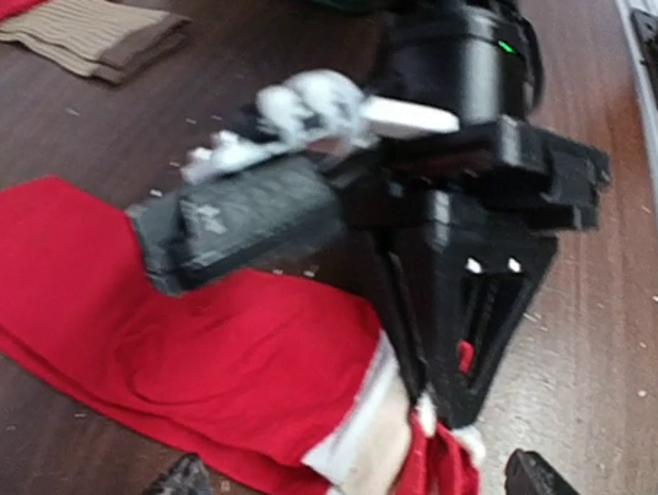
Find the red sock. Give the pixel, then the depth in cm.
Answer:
(167, 315), 19.5 cm

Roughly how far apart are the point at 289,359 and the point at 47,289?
0.113 metres

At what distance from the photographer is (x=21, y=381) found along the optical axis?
17.9 centimetres

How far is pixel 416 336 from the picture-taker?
0.547 feet

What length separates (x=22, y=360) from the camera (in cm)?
18.3

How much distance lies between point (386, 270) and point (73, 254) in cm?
14.2

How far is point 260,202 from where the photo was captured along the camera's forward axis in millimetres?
117

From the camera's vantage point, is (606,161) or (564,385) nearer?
(606,161)

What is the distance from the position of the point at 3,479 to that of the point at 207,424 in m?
0.094

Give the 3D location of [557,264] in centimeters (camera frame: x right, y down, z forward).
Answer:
(11.5, 0.9, 22.8)

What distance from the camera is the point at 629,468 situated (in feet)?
0.556

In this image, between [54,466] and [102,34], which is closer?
[54,466]

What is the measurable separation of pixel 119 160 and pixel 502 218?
0.205 meters

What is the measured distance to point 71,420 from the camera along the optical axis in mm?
173

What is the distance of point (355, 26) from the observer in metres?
0.342

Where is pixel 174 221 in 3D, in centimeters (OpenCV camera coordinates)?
(-3.6, -0.6, 11.1)

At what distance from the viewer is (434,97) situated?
0.152 metres

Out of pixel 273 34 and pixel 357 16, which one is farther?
pixel 357 16
